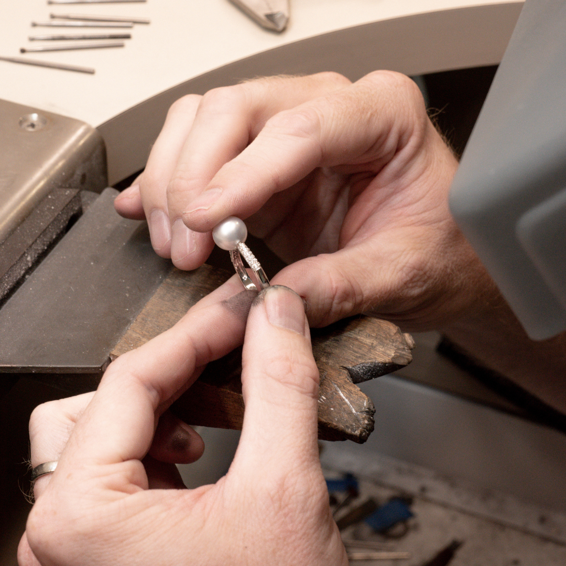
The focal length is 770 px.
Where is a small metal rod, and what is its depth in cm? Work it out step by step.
Position in the image: (72, 47)
Endpoints: (20, 50), (125, 43)
Size in the image = √((125 - 20)² + (50 - 43)²) = 105 px
Real size ≈ 4.5 cm
Depth = focal length · real size / size in the image = 770 · 4.5 / 105 = 33.0 cm
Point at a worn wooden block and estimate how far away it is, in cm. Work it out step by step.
Position in the image: (330, 355)
Endpoints: (127, 333), (405, 365)
Size in the image = √((405 - 127)² + (365 - 333)²) = 280 px
Real size ≈ 8.2 cm
Depth = focal length · real size / size in the image = 770 · 8.2 / 280 = 22.5 cm
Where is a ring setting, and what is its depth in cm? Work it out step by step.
Position in the image: (238, 250)
Endpoints: (222, 220), (260, 290)
Size in the image = √((260 - 222)² + (290 - 220)²) = 80 px
Real size ≈ 2.3 cm
Depth = focal length · real size / size in the image = 770 · 2.3 / 80 = 22.1 cm
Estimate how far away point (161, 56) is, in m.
0.324
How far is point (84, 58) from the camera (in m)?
0.322
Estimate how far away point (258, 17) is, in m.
0.338
